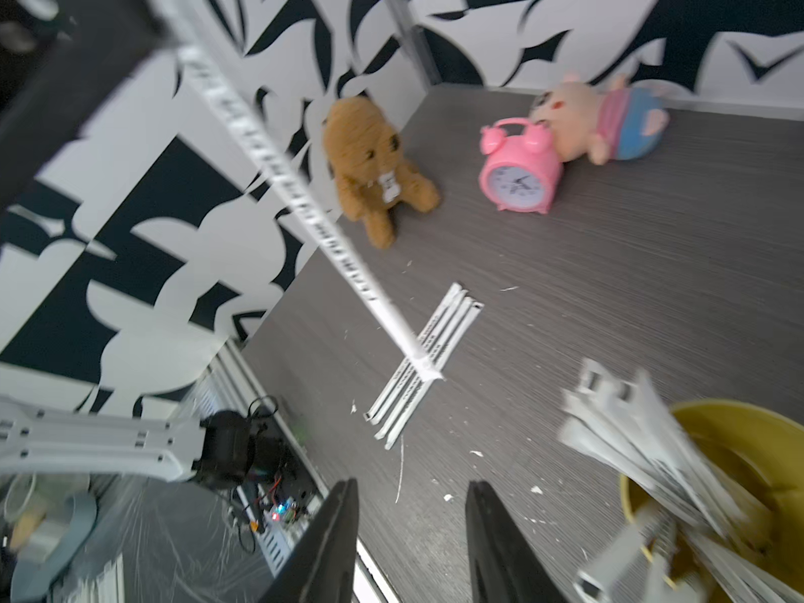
### From the camera's view, which side of the gripper is the pink alarm clock on, left or right?
A) left
B) right
B

### Sweeping your gaze from the left side of the picture, which of the pink alarm clock or the yellow cup would you notice later?
A) the pink alarm clock
B) the yellow cup
B

### Which thirds line could the yellow cup reach without crossing the centre of the frame: right or left?
A) left
B) right
B

### For an observer way out past the yellow cup and the pink alarm clock, facing the camera, which would be the foreground object, the yellow cup or the pink alarm clock?
A) the pink alarm clock
B) the yellow cup
A

### In a depth map coloured red for near and blue for far, would the yellow cup be bluer than the pink alarm clock?
A) no
B) yes
A

